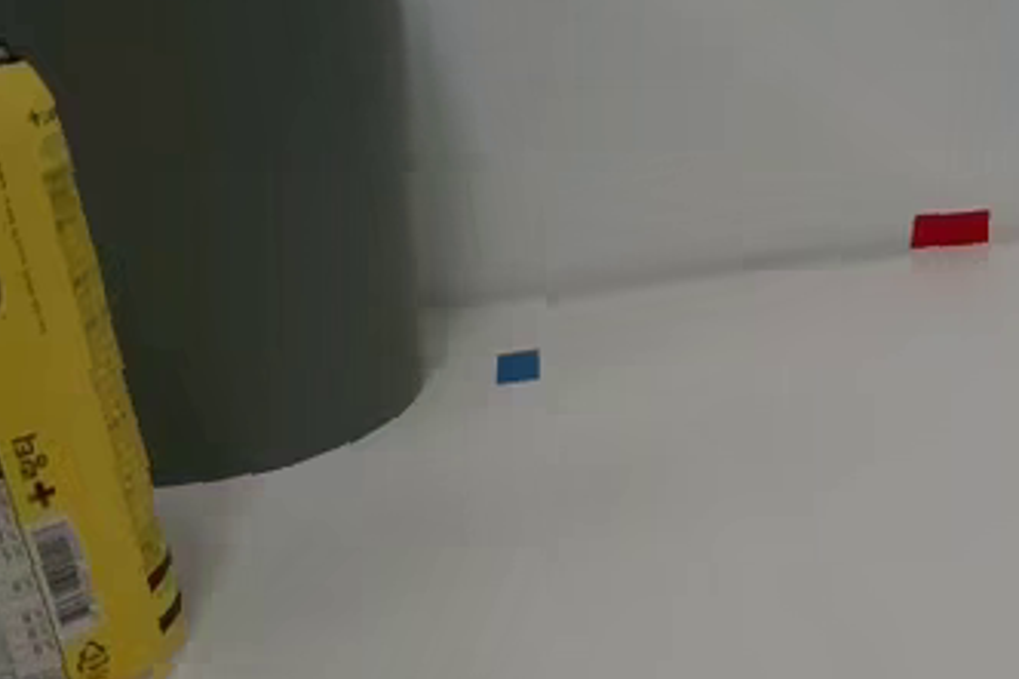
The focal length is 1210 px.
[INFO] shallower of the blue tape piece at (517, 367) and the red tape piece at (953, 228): The blue tape piece.
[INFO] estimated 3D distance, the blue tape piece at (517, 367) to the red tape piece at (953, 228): 10.5 in.
